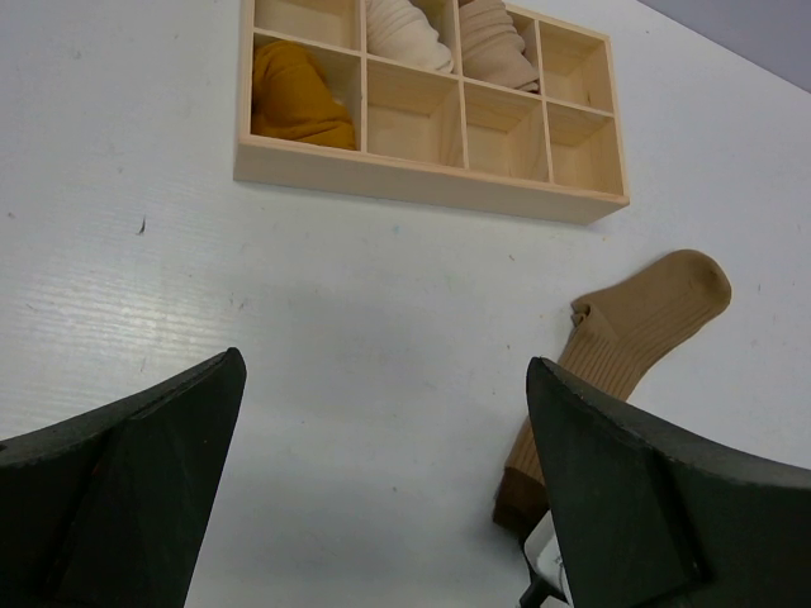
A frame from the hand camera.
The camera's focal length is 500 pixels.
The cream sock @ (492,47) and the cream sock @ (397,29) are 7.7 cm apart.
